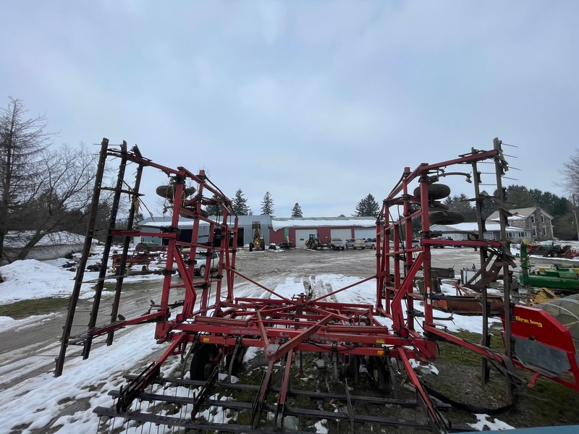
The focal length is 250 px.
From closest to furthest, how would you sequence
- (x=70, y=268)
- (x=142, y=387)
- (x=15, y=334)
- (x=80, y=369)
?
(x=142, y=387)
(x=80, y=369)
(x=15, y=334)
(x=70, y=268)

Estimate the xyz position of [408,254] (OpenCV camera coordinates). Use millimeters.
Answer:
(1671, 523, 3553)

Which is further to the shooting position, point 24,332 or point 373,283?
point 373,283

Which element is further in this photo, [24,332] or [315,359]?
[24,332]

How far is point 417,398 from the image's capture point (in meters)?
2.50

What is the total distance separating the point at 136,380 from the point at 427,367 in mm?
4135

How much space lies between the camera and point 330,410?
303 centimetres

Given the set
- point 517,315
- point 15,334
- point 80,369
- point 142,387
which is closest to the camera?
point 142,387

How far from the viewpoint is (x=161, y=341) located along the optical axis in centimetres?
326

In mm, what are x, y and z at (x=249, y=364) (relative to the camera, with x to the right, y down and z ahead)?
(-662, 2428, 4172)

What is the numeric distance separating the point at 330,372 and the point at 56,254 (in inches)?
987

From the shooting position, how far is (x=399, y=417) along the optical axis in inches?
113

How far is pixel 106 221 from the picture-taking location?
17469 mm

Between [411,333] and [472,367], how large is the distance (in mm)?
2003

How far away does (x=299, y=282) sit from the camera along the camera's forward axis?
1187 cm

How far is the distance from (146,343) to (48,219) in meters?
17.4

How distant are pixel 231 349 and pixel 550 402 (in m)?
4.33

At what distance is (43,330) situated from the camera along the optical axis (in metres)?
6.10

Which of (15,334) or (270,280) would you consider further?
(270,280)

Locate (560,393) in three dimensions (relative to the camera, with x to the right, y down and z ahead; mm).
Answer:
(3763, 2447, 3514)

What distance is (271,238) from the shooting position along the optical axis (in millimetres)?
42469

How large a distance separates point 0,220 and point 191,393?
59.7 feet

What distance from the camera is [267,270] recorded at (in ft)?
55.1
